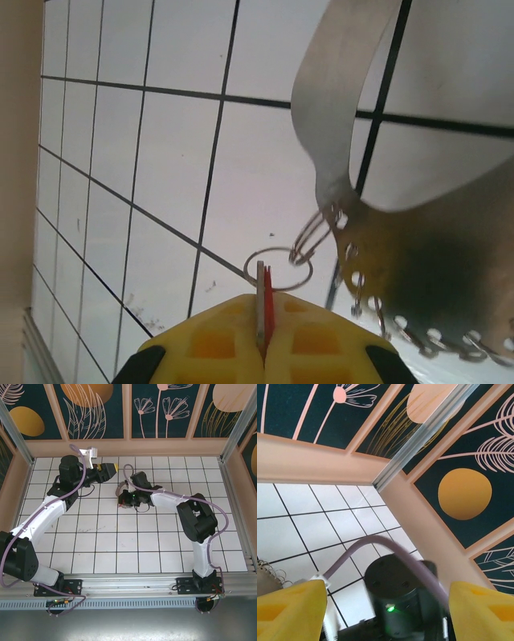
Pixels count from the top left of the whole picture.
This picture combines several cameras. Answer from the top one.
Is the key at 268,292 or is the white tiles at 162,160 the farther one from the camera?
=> white tiles
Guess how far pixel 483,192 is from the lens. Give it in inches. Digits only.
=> 4.3
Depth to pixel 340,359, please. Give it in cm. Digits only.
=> 5.9
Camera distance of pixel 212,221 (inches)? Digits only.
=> 8.1
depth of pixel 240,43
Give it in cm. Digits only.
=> 18.5
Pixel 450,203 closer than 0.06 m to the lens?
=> No
